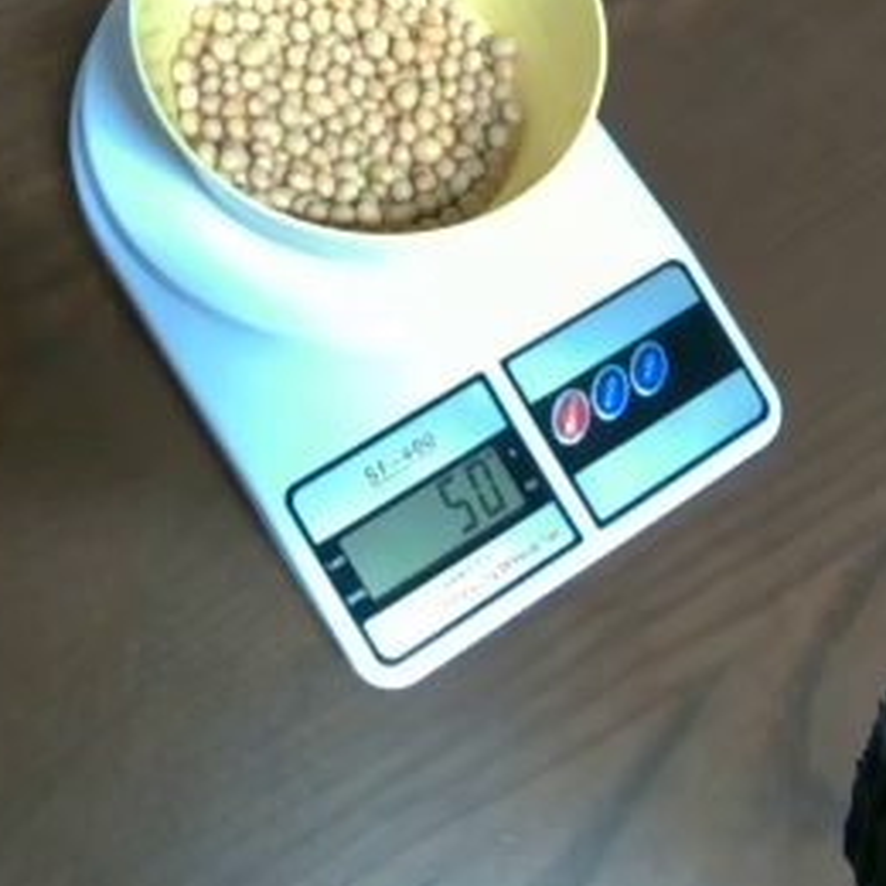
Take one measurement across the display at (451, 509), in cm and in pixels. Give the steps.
True size ≈ 5.1 cm
Edges: (357, 569), (510, 473)
Size in pixels = √((510 - 357)² + (569 - 473)²) = 181 px
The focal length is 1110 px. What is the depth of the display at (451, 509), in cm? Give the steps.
Distance = focal length × true size / size in pixels = 1110 × 5.1 / 181 = 31.3 cm
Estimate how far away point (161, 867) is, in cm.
28.8
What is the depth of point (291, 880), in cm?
29.1
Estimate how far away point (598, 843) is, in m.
0.304
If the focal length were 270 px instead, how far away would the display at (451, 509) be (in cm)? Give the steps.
Distance = focal length × true size / size in pixels = 270 × 5.1 / 181 = 7.6 cm
